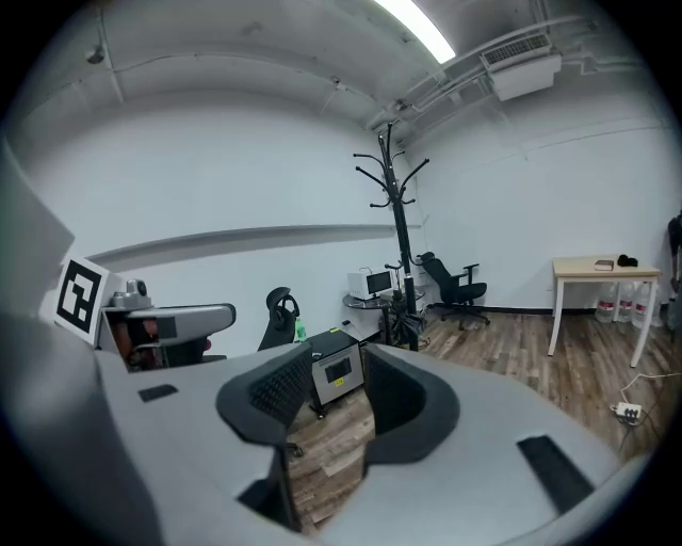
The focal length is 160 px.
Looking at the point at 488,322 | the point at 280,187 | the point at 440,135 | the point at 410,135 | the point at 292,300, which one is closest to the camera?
the point at 292,300

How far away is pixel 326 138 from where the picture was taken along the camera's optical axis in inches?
62.44

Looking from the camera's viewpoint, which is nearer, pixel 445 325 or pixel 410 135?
pixel 445 325

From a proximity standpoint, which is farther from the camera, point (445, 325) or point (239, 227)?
point (445, 325)

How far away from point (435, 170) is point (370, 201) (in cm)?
143.3

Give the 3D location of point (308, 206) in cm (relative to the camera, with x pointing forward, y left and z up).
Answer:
(143.7, 30.9, 57.7)

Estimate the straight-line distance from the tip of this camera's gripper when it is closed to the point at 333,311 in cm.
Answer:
160.2

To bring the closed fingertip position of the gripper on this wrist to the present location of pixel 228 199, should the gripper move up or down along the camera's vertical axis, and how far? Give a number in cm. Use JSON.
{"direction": "up", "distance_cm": 58.8}

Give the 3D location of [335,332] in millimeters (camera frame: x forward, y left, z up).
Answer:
(1361, 57, -564)

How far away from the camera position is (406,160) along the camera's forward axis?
2454 mm

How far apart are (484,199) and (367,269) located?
2.003 m

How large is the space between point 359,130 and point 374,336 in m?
2.867

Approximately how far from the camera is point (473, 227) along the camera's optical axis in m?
1.900

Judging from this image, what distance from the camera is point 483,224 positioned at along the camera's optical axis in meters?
1.782

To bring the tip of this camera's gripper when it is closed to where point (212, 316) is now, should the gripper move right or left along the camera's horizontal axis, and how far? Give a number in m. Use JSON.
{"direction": "left", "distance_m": 0.118}

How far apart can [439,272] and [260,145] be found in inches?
105.89

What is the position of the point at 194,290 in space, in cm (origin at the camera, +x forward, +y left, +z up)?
(97.7, 112.6, -17.3)

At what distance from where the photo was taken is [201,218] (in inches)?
37.37

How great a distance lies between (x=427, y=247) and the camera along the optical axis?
2.529m

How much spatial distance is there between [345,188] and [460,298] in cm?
196.6

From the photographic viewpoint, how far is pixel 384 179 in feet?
6.824

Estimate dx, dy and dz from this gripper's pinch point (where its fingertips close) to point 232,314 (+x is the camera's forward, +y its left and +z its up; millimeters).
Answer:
(39, 106, 5)

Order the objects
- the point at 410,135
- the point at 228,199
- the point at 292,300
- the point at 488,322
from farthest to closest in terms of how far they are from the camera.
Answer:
the point at 410,135
the point at 488,322
the point at 228,199
the point at 292,300

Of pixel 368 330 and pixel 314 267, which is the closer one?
pixel 314 267

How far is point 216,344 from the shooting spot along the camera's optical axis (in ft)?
3.394

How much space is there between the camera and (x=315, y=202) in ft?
4.856

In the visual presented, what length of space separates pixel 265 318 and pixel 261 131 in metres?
1.755
